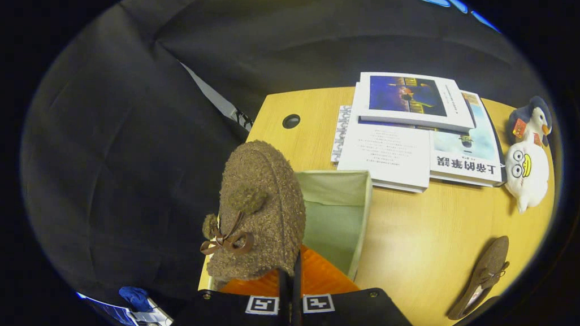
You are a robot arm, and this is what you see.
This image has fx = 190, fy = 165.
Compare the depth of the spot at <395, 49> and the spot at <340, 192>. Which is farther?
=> spot at <395, 49>
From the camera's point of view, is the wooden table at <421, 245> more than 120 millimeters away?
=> Yes.
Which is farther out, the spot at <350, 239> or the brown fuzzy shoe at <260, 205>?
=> spot at <350, 239>
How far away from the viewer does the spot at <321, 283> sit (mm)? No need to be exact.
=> 79
